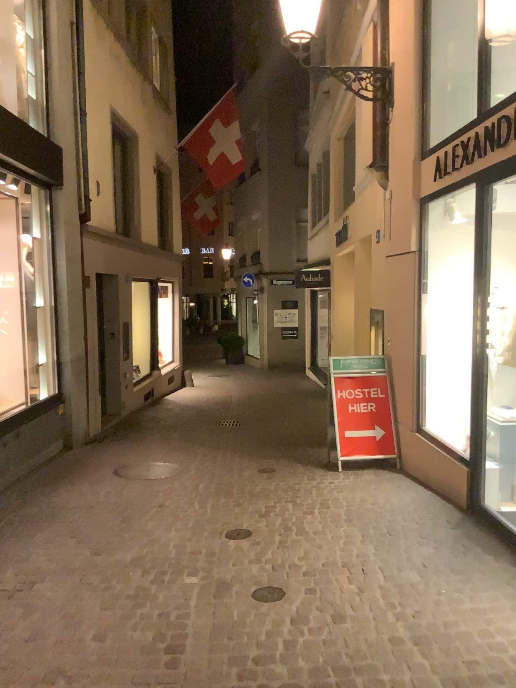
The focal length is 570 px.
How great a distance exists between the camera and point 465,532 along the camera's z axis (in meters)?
3.95

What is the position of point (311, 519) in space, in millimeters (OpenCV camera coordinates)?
(420, 1397, 4379)

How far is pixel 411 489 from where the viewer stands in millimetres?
4953

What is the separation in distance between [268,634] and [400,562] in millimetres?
1127

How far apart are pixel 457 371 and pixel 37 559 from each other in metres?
3.27

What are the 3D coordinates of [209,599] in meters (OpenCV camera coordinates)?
(-0.26, 1.46, 3.17)

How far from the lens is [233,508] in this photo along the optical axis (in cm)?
469

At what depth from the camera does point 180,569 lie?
11.7 ft

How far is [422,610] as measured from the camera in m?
2.99

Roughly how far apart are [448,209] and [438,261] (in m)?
0.41

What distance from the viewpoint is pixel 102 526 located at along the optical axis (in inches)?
169

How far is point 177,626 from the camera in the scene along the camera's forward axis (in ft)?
9.50

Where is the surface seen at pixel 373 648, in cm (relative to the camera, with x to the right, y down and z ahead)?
(55, 145, 267)

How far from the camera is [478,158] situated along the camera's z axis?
405 centimetres

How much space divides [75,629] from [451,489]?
2.92 meters

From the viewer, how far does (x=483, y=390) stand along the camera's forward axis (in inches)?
163
